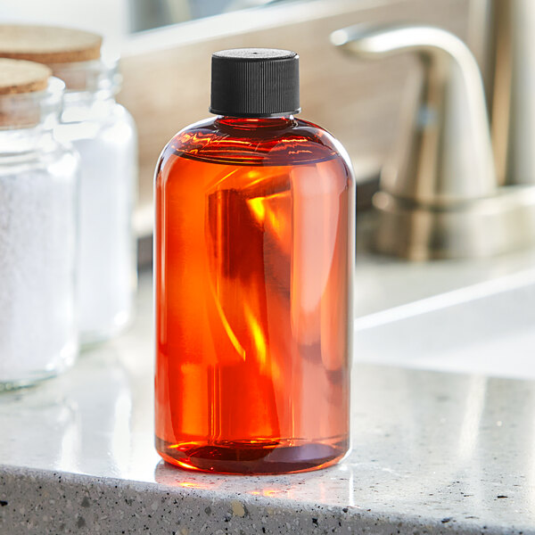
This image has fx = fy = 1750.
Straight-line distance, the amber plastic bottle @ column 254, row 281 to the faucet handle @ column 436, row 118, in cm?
Approximately 31.7 cm
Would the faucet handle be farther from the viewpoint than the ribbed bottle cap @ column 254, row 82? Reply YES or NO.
YES
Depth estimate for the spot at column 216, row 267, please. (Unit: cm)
Approximately 54.5 cm
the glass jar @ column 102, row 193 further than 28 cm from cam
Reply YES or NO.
YES
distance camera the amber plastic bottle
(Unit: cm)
Approximately 54.4 cm
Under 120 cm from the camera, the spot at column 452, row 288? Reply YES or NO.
YES
